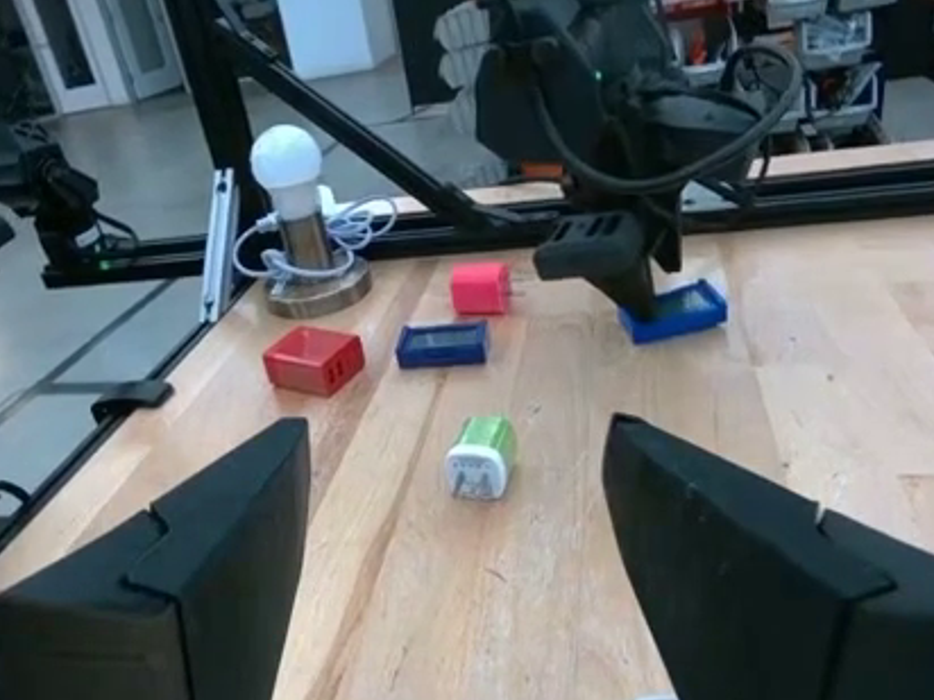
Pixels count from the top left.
camera depth of the red block @ 318,359 ... 499 mm
the red block @ 318,359 L/R ... Left
